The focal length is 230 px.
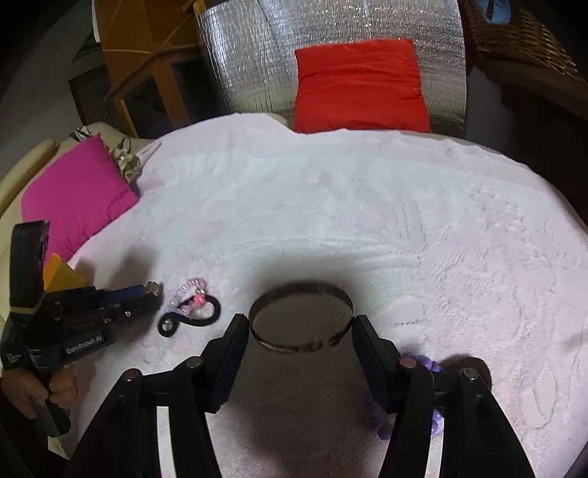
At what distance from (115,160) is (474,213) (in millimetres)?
882

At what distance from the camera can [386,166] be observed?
11.09 inches

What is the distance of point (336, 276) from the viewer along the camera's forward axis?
17.1 centimetres

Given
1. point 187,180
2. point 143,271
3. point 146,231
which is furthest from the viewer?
point 187,180

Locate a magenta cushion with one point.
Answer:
(74, 198)

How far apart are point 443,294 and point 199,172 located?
0.49 metres

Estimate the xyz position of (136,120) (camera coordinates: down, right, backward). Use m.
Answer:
(-0.659, -0.768, -0.716)

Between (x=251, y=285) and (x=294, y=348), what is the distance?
81 millimetres

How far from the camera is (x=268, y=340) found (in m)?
0.12

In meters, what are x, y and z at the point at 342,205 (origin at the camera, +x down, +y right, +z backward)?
(-0.058, 0.048, -0.234)

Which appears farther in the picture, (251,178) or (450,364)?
(251,178)

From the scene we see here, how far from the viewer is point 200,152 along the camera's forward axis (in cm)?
45.6

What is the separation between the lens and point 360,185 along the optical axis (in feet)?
0.84

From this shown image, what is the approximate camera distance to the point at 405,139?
351 mm

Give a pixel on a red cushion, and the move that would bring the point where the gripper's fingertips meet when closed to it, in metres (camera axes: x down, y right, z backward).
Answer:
[360,85], offset (-0.532, 0.179, -0.355)

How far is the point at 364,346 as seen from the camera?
0.10 meters

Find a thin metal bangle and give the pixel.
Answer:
(294, 290)

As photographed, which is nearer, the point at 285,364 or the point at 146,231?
the point at 285,364

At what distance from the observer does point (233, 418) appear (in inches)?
4.52

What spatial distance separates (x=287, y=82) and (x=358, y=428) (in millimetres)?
981
